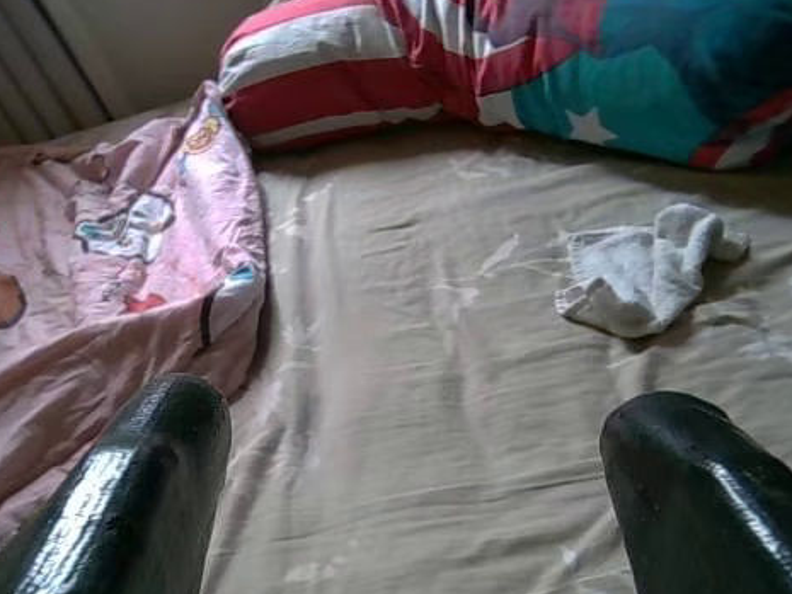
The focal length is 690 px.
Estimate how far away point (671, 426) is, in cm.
8.5
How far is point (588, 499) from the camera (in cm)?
53.0
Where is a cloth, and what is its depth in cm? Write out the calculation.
Position in the image: (636, 273)
Endpoints: (555, 300), (749, 245)
Size in pixels = sqrt((749 - 555)^2 + (300 - 245)^2) = 202 px
Actual size ≈ 19.1 cm
Distance = focal length * actual size / size in pixels = 690 * 19.1 / 202 = 65.2 cm
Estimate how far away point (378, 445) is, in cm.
62.8
